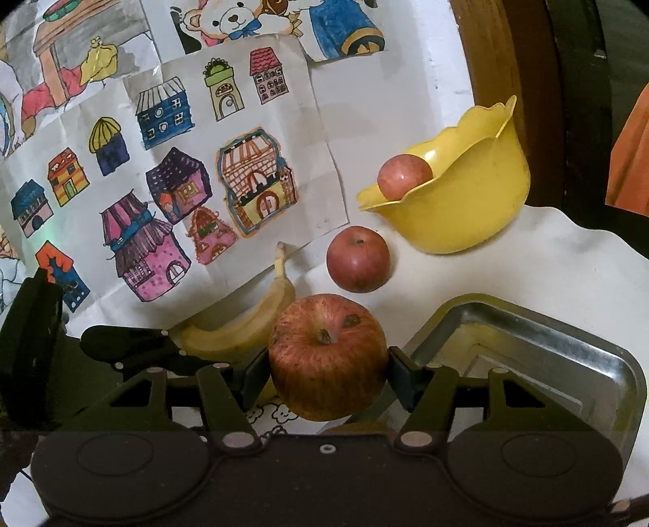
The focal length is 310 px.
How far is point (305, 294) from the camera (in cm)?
35.6
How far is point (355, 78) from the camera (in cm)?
32.4
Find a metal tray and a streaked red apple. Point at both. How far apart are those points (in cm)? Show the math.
Metal tray: pixel (576, 349), depth ≈ 18.1 cm
Streaked red apple: pixel (327, 357), depth ≈ 11.3 cm
Gap in the image plane ≈ 20.5 cm
Depth gap = 18.1 - 11.3 = 6.8 cm
Total distance = sqrt(gap in the image plane^2 + depth gap^2) = sqrt(20.5^2 + 6.8^2) = 21.6 cm
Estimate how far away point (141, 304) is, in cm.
29.2
